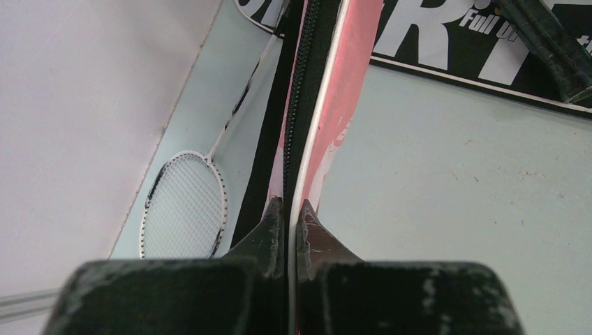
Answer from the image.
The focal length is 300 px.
Q: How far does the spot at (241,93) lie from the point of view of this shot? Tell me briefly.
A: Maybe 46.6 centimetres.
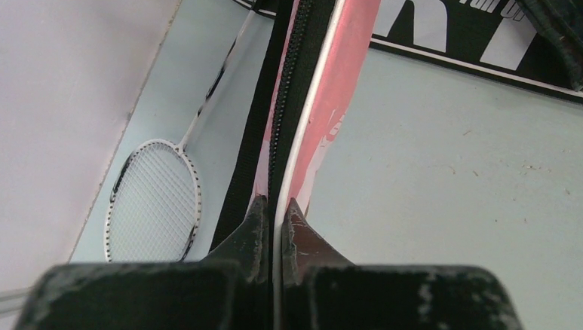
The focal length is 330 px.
Q: How far does the spot at (478,58) lie from the point of view of this shot? Tell me briefly.
A: Maybe 28.2 centimetres.
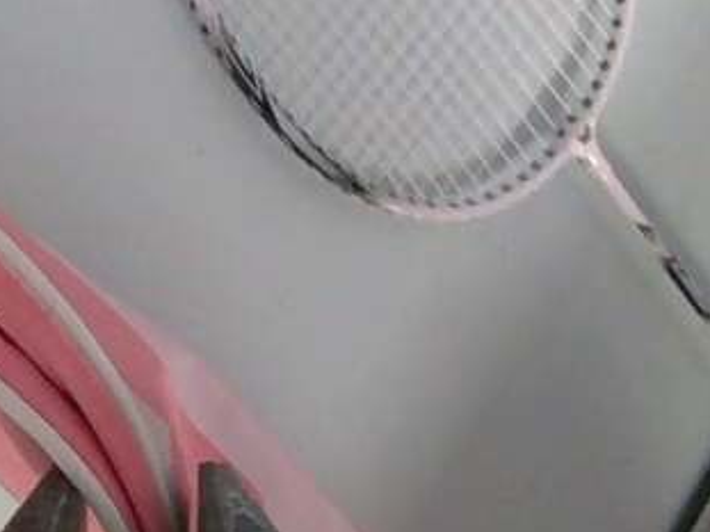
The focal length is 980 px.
Q: How far does the spot at (480,3) lie from the point of view of this shot? Tell me briefly.
A: Maybe 43.1 centimetres.
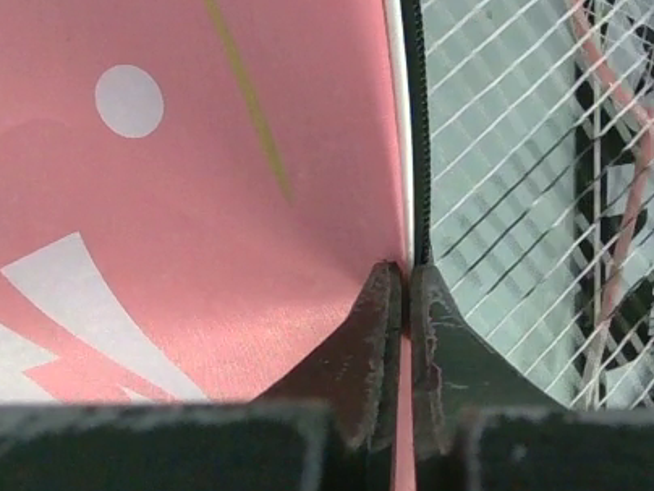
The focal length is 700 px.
Q: How far does the spot at (389,245) lie from the point of view of this shot? Tell me briefly.
A: Maybe 14.4 centimetres.
